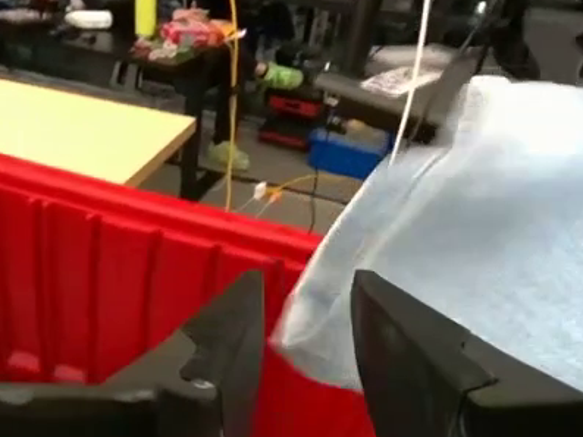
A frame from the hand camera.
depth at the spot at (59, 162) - 63cm
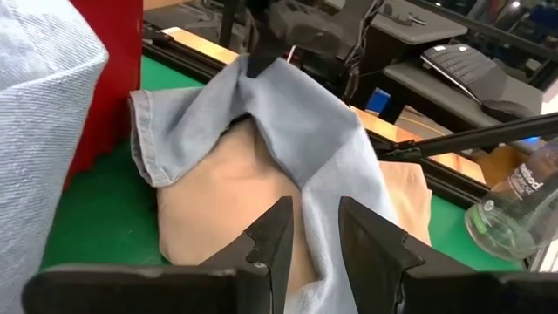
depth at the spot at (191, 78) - 50cm
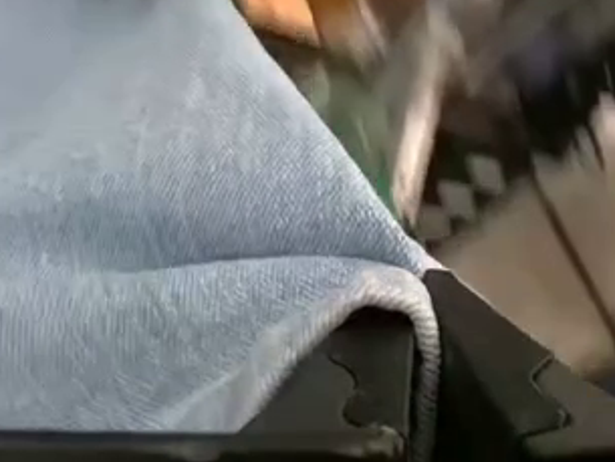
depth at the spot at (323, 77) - 46cm
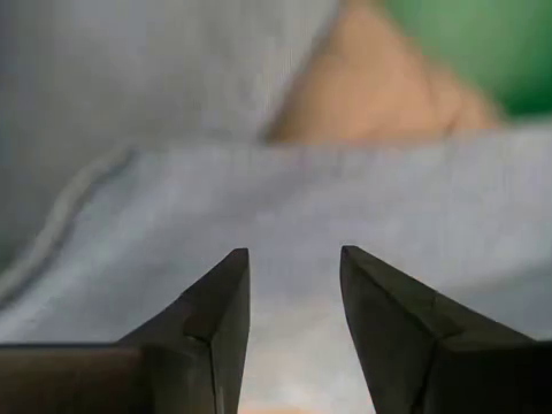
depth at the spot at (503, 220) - 20cm
